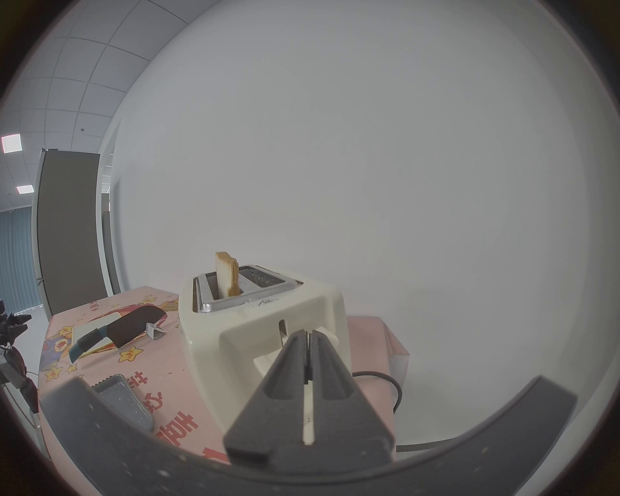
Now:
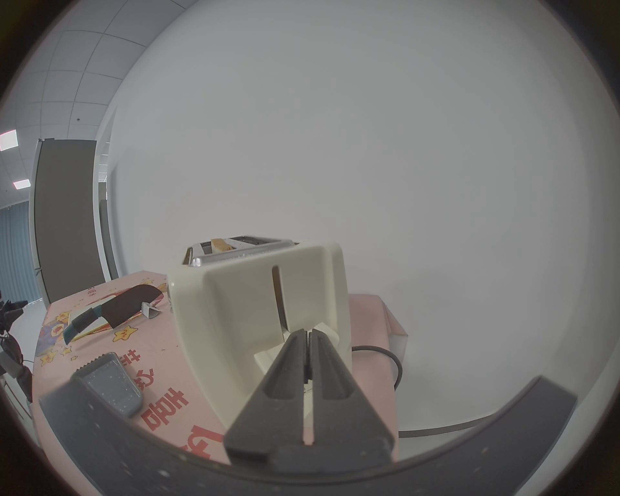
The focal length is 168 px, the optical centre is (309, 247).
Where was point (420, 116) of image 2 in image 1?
[418, 137]
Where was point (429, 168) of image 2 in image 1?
[427, 190]
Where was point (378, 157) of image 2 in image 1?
[377, 181]
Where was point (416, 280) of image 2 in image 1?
[416, 300]
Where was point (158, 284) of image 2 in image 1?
[161, 302]
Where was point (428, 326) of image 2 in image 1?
[429, 344]
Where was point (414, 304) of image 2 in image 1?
[415, 324]
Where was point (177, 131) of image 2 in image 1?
[179, 151]
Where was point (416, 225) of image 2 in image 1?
[415, 248]
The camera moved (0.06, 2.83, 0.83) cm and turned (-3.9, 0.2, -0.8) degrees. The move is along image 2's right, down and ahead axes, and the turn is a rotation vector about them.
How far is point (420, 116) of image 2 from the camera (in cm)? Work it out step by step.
Match in image 1: (418, 137)
Lens distortion: too large to triangulate
Estimated depth: about 26.0 cm
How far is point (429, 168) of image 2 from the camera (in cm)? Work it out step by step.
Match in image 1: (427, 190)
Lens distortion: too large to triangulate
Estimated depth: about 28.1 cm
